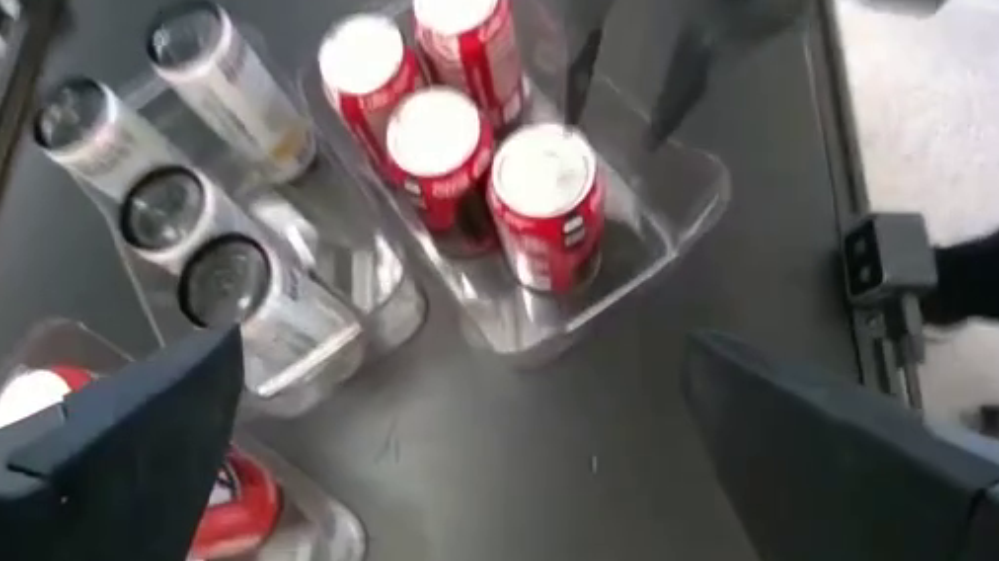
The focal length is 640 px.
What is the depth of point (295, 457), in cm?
45.1
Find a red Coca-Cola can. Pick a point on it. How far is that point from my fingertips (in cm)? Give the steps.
Where the fingertips would meet: at (464, 361), depth ≈ 11.0 cm
Red Coca-Cola can: at (545, 196), depth ≈ 34.1 cm
Ahead = object depth - fingertip depth = 34.1 - 11.0 = 23.1 cm
Right of the fingertips ≈ 6.5 cm
Down from the fingertips ≈ -4.7 cm
Distance = √(ahead² + right² + down²) = √(23.1² + 6.5² + (-4.7)²) = 24.5 cm
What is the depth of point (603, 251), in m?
0.454
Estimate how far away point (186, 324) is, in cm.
50.2
